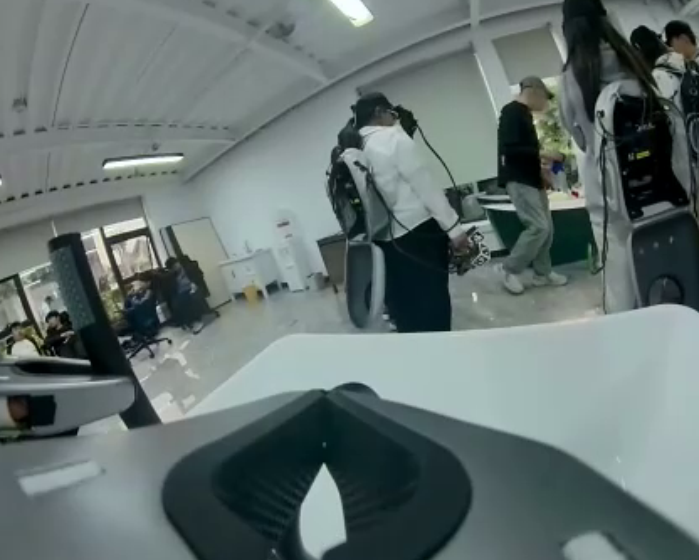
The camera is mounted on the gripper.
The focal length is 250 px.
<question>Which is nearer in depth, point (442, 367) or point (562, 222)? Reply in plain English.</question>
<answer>Should be point (442, 367).</answer>
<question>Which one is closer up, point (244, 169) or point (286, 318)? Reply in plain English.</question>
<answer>Point (286, 318) is closer to the camera.</answer>
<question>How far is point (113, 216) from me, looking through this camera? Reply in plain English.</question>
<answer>Around 3.25 meters.</answer>
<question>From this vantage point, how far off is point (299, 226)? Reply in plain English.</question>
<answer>Looks like 3.77 meters.</answer>
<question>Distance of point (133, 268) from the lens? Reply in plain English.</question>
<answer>The depth is 3.56 meters.</answer>
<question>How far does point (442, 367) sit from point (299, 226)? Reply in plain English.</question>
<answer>The distance is about 3.40 meters.</answer>
